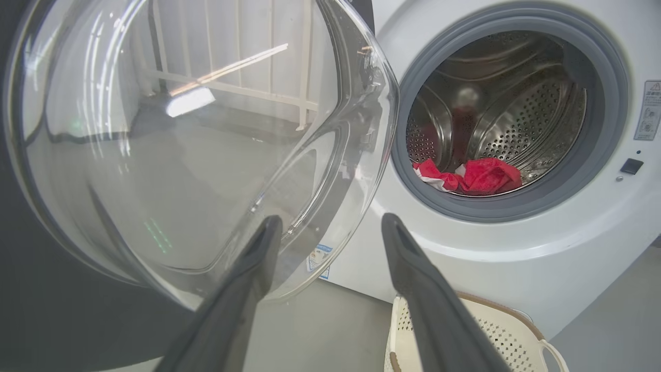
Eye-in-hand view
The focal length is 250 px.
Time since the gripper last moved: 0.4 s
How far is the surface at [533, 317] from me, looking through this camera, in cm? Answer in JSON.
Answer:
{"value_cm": 49.2}
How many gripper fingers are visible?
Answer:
There are two gripper fingers visible.
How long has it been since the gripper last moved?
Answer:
0.4 s
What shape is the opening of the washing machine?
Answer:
Round
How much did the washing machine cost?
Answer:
Can't tell from the photo.
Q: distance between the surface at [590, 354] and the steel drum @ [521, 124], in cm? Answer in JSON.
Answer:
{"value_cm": 57.6}
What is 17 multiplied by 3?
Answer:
51
